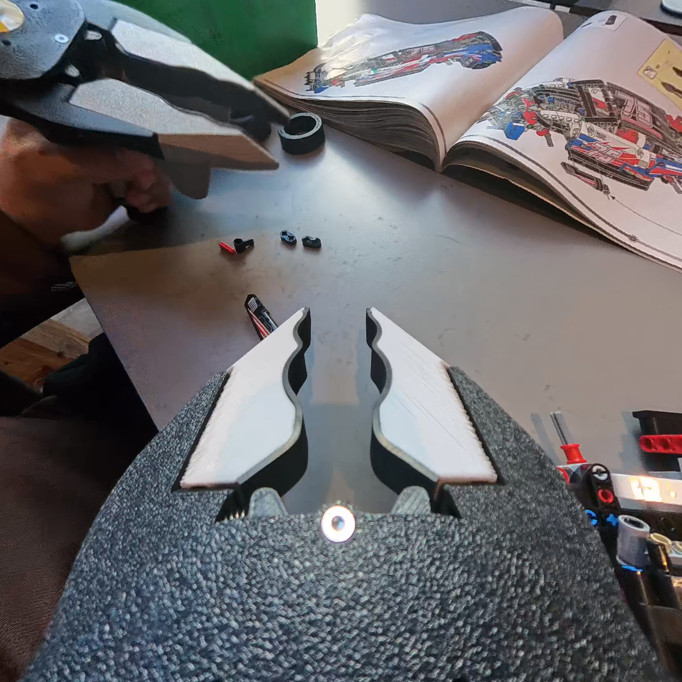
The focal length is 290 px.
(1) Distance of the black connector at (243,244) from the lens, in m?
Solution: 0.221 m, roughly.
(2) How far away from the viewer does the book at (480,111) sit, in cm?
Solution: Approximately 23.5 cm.
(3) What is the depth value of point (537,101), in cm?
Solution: Somewhere near 20.9 cm.
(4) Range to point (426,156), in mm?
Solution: About 250 mm.
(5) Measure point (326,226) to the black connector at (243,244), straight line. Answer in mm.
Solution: Roughly 67 mm.
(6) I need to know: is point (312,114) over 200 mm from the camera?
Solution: yes
